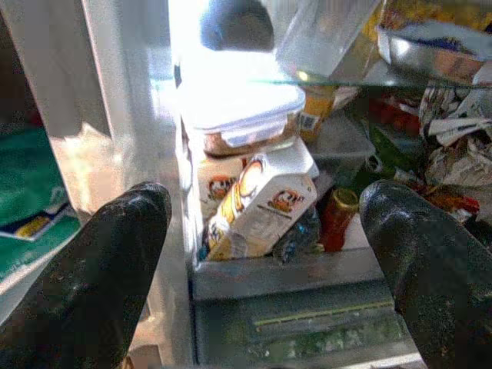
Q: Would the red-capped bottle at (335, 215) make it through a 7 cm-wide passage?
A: yes
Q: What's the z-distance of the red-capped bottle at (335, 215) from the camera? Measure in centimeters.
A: 42.0 cm.
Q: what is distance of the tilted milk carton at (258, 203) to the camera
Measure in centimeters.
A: Its depth is about 36.5 cm.
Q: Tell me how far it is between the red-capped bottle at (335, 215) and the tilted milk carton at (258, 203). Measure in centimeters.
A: They're about 12.0 cm apart.
